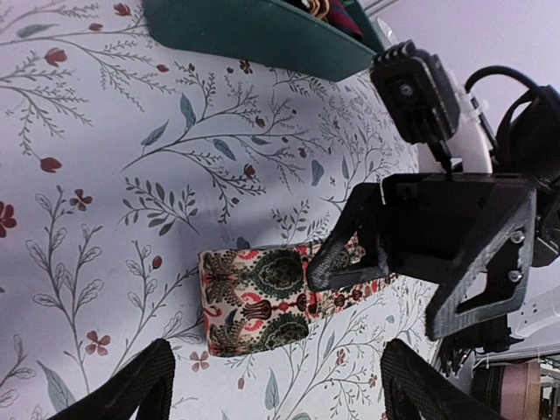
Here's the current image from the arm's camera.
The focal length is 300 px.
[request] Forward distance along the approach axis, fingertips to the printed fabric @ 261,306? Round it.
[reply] 5 centimeters
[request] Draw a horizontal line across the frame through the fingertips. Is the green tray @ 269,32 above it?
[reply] Yes
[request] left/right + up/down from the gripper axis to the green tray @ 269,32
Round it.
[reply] Left: 1 centimeter, then up: 12 centimeters
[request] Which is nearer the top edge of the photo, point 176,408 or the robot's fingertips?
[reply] The robot's fingertips
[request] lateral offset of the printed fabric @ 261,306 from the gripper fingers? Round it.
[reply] Left: 1 centimeter
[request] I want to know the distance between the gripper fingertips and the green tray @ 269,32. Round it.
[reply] 23 centimeters
